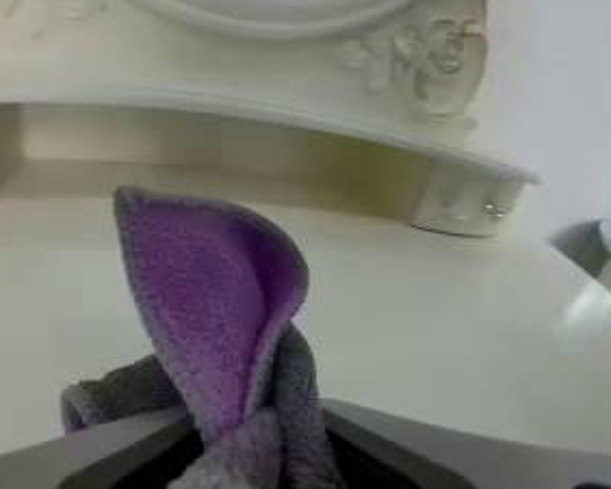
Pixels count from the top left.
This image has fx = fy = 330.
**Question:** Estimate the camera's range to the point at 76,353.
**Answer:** Approximately 0.114 m

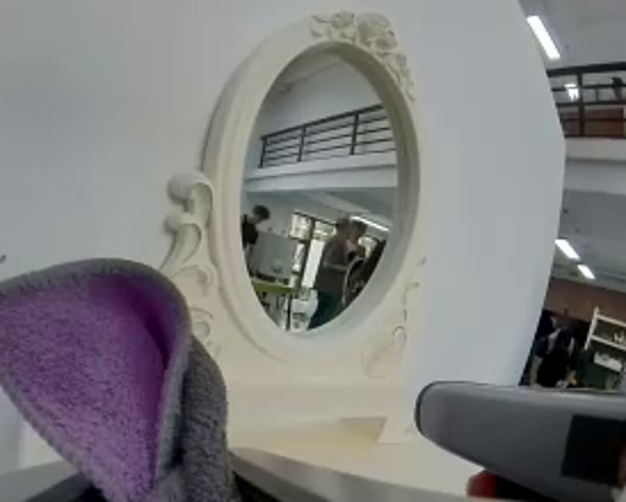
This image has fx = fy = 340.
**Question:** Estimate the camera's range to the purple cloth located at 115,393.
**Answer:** Approximately 0.068 m

